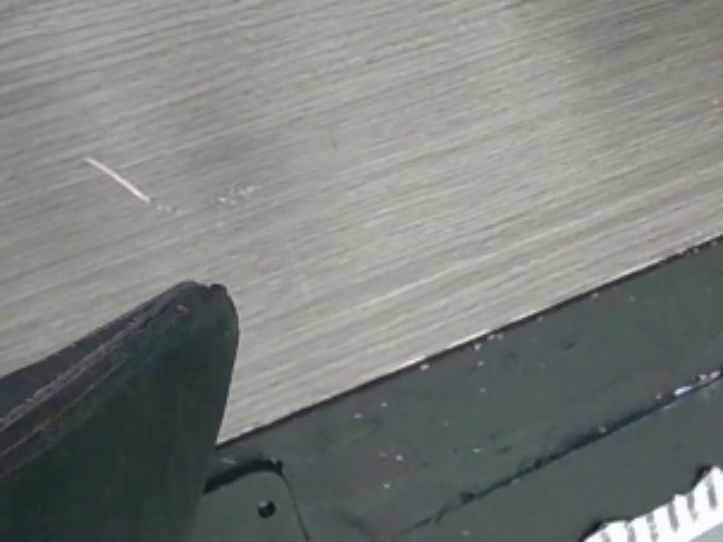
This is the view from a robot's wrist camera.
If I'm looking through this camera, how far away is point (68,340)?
33.5cm
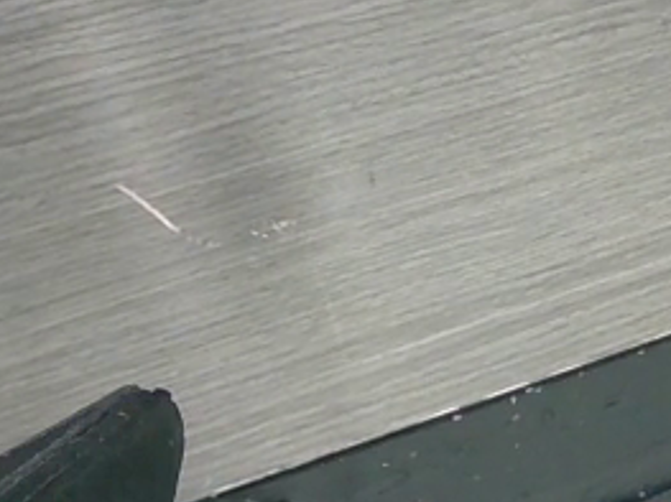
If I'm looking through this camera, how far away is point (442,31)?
34.4cm
